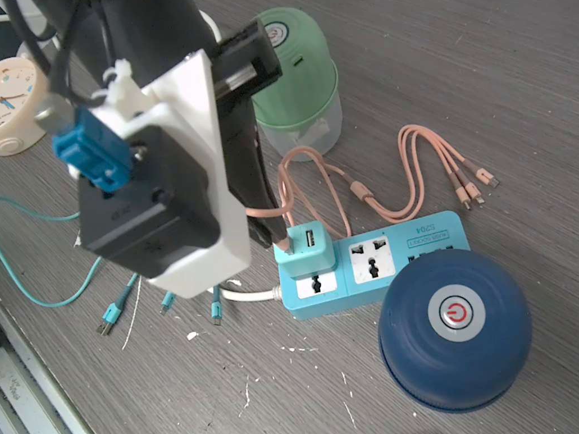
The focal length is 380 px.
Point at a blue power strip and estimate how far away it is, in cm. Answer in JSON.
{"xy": [374, 255], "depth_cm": 31.1}
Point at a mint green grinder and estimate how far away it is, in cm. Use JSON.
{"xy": [299, 110], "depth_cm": 32.8}
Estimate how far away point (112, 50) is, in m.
0.15
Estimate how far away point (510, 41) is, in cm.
40.1
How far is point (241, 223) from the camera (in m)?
0.14
